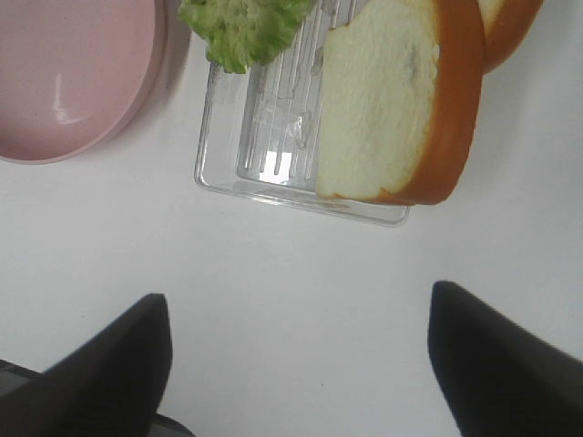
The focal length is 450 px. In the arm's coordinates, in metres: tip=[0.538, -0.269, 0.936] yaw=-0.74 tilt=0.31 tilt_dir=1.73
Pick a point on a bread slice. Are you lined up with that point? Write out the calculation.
Bread slice: pixel (404, 67)
Spot straight below the gripper: (354, 198)
Error right in the image ≈ 0.027 m
Error up in the image ≈ 0.075 m
Image right, in the arm's axes = (cos(yaw), sin(yaw)) = (cos(-0.74), sin(-0.74)) = (0.738, -0.674)
Image up, in the arm's axes = (-sin(yaw), cos(yaw)) = (0.674, 0.738)
Move = error right × image right + error up × image up = 0.027 × (0.738, -0.674) + 0.075 × (0.674, 0.738) = (0.070, 0.037) m
New position = tip + move = (0.538, -0.269) + (0.070, 0.037) = (0.608, -0.232) m
Distance to move = √(0.070² + 0.037²) = 0.079 m
Lined up (within 0.02 m)? 0.079 ≥ 0.02, so no
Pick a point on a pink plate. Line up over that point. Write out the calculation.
Pink plate: pixel (79, 59)
Spot straight below the gripper: (354, 198)
Error right in the image ≈ -0.212 m
Error up in the image ≈ 0.095 m
Image right, in the arm's axes = (cos(yaw), sin(yaw)) = (cos(-0.74), sin(-0.74)) = (0.738, -0.674)
Image up, in the arm's axes = (-sin(yaw), cos(yaw)) = (0.674, 0.738)
Move = error right × image right + error up × image up = -0.212 × (0.738, -0.674) + 0.095 × (0.674, 0.738) = (-0.092, 0.213) m
New position = tip + move = (0.538, -0.269) + (-0.092, 0.213) = (0.446, -0.056) m
Distance to move = √((-0.092)² + 0.213²) = 0.232 m
Lined up already (within 0.02 m)? 0.232 ≥ 0.02, so no
